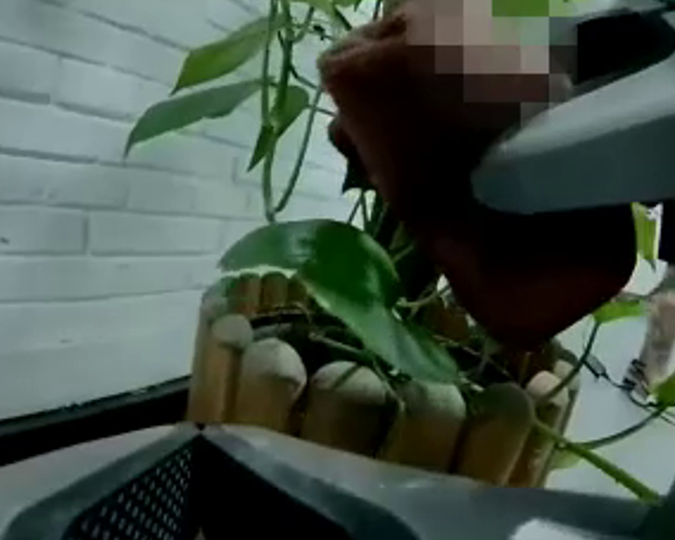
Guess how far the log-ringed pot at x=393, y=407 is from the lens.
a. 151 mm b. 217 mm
b.
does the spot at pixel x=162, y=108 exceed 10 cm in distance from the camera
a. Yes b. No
a.
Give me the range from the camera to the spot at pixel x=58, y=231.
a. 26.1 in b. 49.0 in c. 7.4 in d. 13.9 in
d.
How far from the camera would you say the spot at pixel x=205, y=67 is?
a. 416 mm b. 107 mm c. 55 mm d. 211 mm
a.
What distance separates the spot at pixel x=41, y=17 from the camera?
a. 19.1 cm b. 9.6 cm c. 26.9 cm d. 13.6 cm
c.
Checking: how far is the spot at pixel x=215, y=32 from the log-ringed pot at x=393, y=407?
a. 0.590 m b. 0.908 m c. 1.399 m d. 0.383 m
a.
